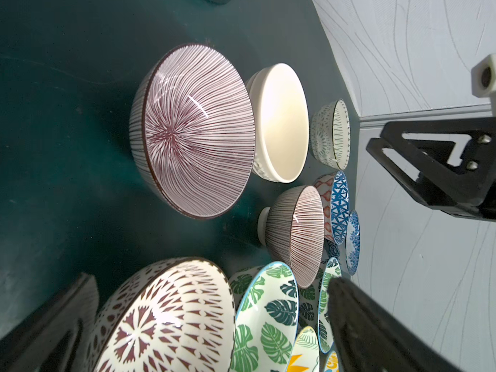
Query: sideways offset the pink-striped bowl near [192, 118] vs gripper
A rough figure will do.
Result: 17mm to the left
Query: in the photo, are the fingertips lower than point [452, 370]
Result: no
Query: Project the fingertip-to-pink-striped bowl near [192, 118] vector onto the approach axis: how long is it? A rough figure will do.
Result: 136mm
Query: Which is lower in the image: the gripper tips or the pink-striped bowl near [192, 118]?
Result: the gripper tips
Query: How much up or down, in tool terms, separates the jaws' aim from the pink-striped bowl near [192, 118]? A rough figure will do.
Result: 20mm up
